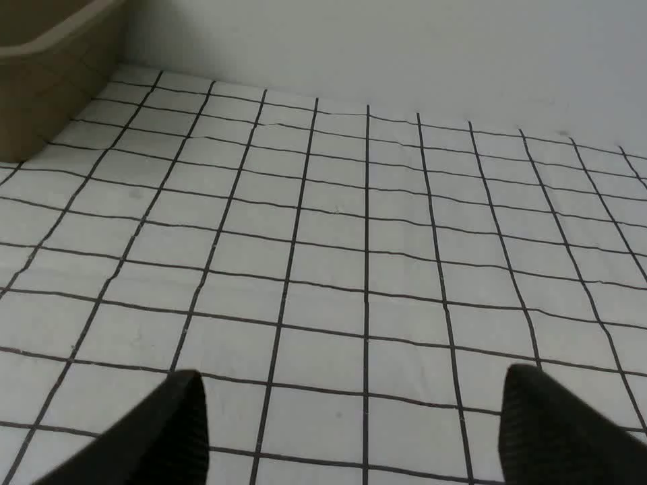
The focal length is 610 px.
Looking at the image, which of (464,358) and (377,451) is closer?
(377,451)

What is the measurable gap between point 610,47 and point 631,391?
13.50 inches

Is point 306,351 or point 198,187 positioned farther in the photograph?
point 198,187

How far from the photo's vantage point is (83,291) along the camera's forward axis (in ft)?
1.128

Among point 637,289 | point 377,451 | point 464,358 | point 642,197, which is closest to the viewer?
point 377,451

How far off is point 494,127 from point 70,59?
0.390m

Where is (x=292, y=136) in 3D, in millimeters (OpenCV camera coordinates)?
(-27, -92, 529)

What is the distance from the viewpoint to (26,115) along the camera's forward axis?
0.402 metres

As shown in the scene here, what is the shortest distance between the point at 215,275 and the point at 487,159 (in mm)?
297

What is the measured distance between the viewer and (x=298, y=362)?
1.090 ft

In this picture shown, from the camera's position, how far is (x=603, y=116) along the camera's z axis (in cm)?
60.7

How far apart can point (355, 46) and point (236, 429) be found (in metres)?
0.393

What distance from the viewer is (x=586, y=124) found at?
24.16 inches

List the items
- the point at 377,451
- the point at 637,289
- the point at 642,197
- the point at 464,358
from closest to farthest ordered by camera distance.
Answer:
the point at 377,451 < the point at 464,358 < the point at 637,289 < the point at 642,197

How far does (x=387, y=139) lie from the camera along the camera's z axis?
0.552 meters

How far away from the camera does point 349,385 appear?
1.075 feet

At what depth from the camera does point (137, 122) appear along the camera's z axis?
504 mm

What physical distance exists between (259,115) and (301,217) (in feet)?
0.506

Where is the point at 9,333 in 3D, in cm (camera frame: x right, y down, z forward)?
(-16.0, 4.6, 31.2)

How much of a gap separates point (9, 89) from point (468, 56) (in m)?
0.389

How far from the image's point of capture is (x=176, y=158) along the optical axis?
0.468 meters

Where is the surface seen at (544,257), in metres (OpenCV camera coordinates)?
(0.163, 0.011, 0.453)

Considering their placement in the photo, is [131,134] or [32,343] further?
[131,134]
